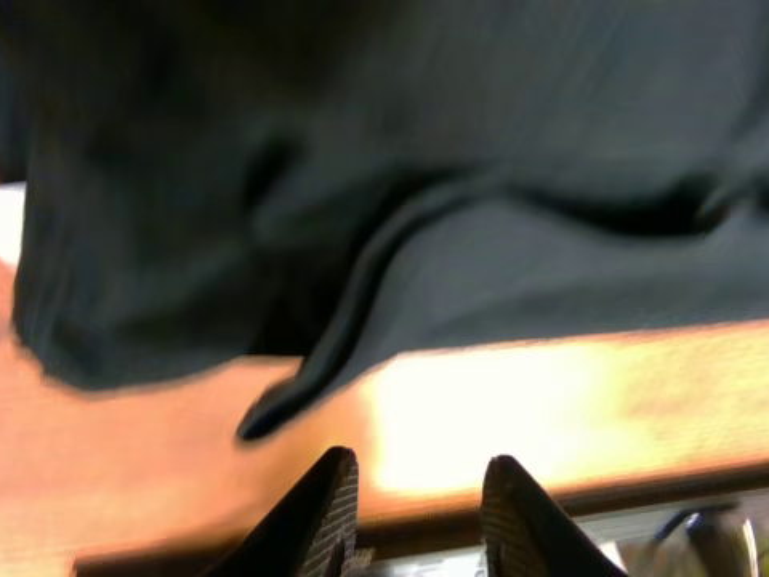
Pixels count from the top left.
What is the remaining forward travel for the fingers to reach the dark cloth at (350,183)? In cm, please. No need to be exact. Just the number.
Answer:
8
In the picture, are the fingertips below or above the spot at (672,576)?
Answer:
above
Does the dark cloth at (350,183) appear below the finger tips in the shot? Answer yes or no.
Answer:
no
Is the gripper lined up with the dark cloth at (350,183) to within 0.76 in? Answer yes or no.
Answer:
no
